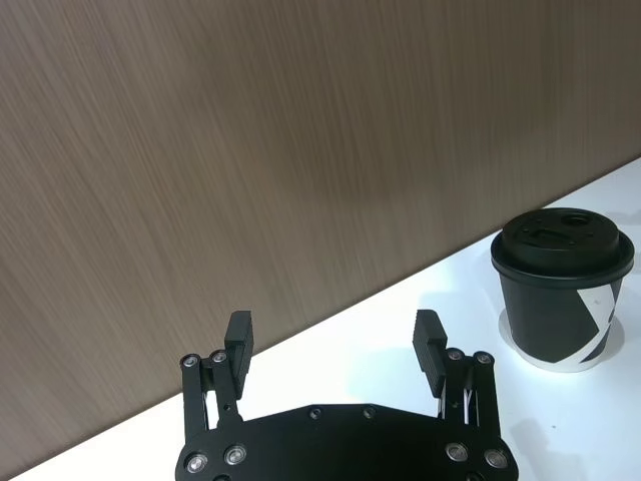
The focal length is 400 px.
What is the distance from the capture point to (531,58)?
1.516 feet

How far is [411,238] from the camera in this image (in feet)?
1.538

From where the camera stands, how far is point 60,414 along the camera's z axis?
358mm

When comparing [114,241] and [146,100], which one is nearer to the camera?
[146,100]

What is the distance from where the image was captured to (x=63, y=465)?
0.358m

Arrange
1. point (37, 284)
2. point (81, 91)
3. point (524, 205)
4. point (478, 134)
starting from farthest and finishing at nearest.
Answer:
point (524, 205) > point (478, 134) > point (37, 284) > point (81, 91)

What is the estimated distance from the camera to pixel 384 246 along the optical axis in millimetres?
455

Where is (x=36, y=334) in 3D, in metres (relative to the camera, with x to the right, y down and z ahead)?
(-0.240, 0.077, 0.331)

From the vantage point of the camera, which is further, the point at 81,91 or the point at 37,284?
the point at 37,284

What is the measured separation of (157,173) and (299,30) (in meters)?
0.176

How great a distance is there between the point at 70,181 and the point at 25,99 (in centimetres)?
6.3

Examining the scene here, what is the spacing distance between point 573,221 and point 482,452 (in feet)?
0.774

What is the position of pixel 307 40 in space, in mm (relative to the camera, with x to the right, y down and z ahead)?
(-10, -181, 350)

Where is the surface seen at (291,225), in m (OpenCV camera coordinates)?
(-0.028, -0.017, 0.399)

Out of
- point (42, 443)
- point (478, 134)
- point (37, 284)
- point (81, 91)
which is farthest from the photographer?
point (478, 134)

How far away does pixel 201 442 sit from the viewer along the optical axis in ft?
0.383

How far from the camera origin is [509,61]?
45.0cm

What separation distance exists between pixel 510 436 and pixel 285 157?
288mm

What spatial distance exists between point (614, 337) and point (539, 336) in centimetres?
7.8

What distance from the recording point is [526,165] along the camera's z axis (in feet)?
1.685

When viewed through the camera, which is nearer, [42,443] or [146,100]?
[146,100]

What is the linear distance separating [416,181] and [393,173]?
0.112ft

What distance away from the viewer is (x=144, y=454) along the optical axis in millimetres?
342
